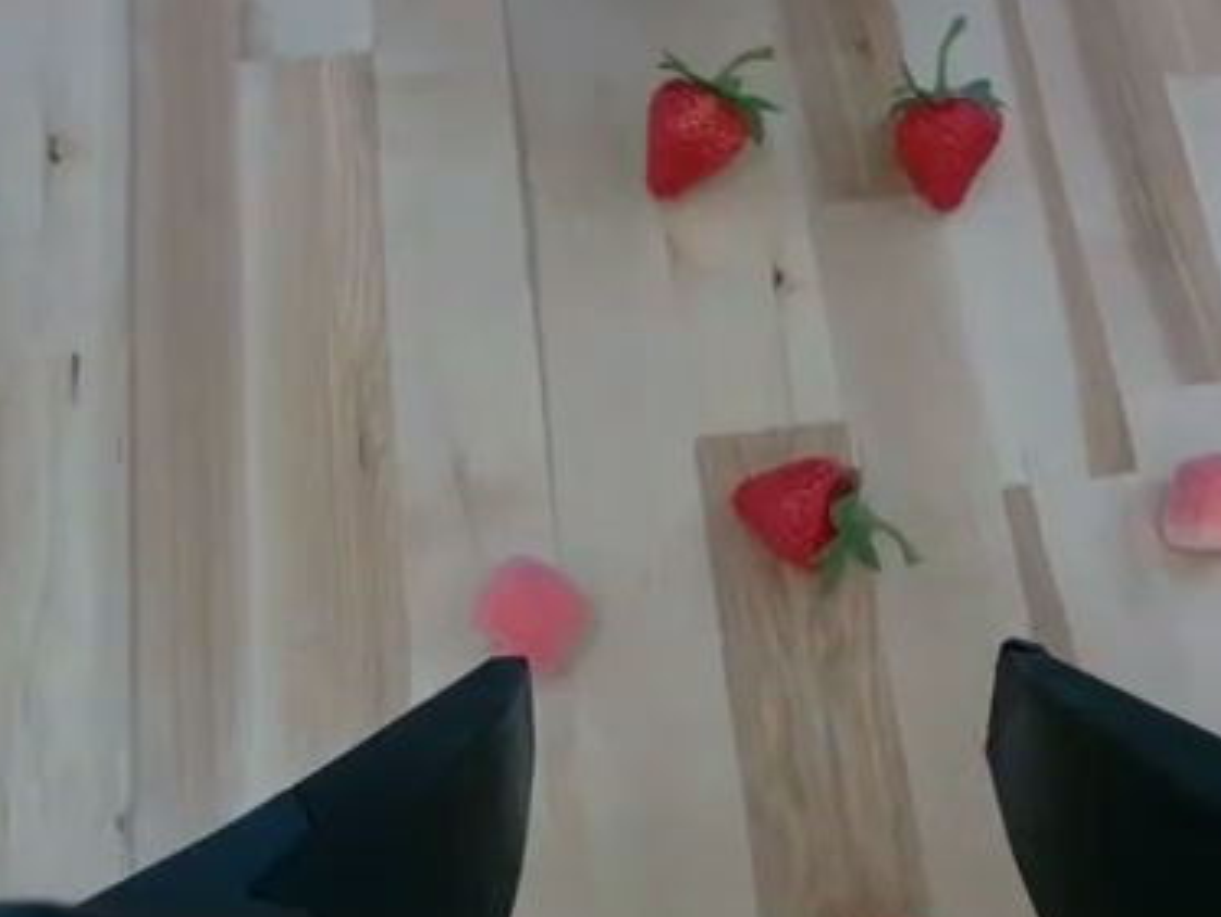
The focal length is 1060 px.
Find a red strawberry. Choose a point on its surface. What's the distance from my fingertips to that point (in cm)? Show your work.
Where the fingertips would meet: at (754, 698), depth ≈ 11.0 cm
Red strawberry: at (948, 122), depth ≈ 31.8 cm
Ahead = object depth − fingertip depth = 31.8 − 11.0 = 20.8 cm
Right of the fingertips ≈ 7.8 cm
Down from the fingertips ≈ -13.7 cm
Straight-line distance = √(ahead² + right² + down²) = √(20.8² + 7.8² + (-13.7)²) = 26.1 cm
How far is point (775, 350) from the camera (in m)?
0.326
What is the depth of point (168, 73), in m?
0.343
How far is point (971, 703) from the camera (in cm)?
30.0
